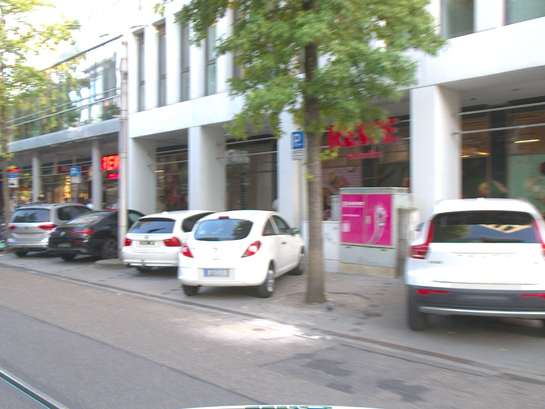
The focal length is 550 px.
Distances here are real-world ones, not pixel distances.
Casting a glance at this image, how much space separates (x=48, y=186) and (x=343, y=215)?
26.5 metres

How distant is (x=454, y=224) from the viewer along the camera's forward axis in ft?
21.8

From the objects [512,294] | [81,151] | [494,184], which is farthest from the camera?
[81,151]

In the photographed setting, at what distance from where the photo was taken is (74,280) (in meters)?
12.4

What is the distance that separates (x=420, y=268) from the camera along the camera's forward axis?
22.5 feet

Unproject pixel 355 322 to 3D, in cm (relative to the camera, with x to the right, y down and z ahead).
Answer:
(117, 159, 782)

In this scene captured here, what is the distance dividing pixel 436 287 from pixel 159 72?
14.9m

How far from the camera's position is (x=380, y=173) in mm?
16750

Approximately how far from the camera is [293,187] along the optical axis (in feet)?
47.0

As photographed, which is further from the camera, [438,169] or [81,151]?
[81,151]

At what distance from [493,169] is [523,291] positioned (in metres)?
9.16

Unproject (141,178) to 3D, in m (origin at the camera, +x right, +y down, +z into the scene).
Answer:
(-4.82, -0.92, 20.20)

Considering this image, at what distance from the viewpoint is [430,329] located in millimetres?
7229

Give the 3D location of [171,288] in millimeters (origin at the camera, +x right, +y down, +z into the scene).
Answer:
(-2030, 1613, 11026)

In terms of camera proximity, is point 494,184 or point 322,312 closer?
point 322,312

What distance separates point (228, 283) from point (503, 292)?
4643 mm

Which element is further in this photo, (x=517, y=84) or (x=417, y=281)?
(x=517, y=84)

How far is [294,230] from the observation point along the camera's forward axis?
11.6 m

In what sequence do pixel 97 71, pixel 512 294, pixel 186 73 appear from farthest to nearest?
pixel 97 71
pixel 186 73
pixel 512 294

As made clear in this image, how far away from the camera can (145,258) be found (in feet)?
40.8

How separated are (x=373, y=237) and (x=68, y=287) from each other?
6384 millimetres

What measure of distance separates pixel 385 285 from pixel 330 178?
26.0 ft

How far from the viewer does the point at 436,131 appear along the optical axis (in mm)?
11449
